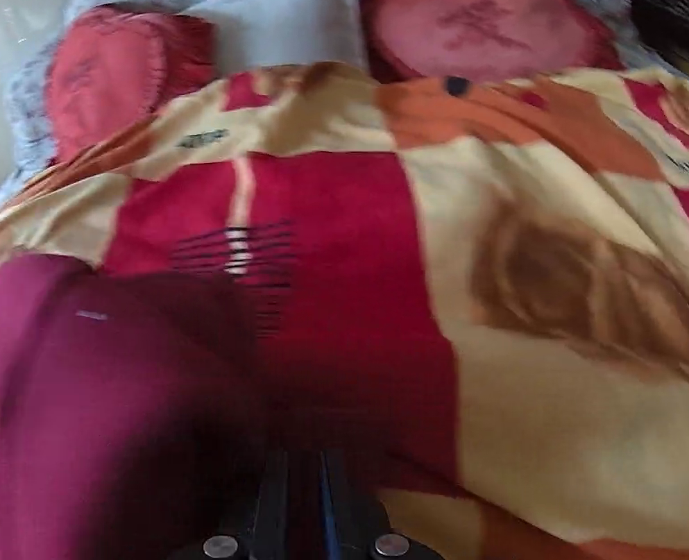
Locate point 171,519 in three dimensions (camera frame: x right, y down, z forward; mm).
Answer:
(-40, 55, 82)

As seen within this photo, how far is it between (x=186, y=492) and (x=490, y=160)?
0.994ft

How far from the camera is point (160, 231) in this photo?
342 millimetres

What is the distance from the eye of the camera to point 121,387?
0.294 feet

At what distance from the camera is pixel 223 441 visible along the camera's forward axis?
9.5cm

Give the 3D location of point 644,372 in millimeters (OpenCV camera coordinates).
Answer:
(153, 38, 174)

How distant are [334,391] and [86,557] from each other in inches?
4.89

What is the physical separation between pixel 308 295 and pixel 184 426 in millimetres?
180

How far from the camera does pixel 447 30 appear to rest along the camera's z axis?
0.58 m

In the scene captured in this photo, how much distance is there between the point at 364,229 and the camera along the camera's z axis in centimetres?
28.7

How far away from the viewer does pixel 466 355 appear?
7.11 inches

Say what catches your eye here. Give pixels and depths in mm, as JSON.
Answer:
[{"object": "patterned blanket", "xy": [568, 313], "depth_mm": 230}, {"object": "white pillow", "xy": [291, 14], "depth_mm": 570}]

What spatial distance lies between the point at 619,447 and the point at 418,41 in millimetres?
641

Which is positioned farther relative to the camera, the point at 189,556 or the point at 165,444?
the point at 165,444

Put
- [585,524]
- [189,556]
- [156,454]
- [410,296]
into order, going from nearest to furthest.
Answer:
[189,556]
[156,454]
[585,524]
[410,296]

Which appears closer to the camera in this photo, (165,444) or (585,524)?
(165,444)

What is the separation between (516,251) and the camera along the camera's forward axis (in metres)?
0.26

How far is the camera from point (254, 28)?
57.2 centimetres
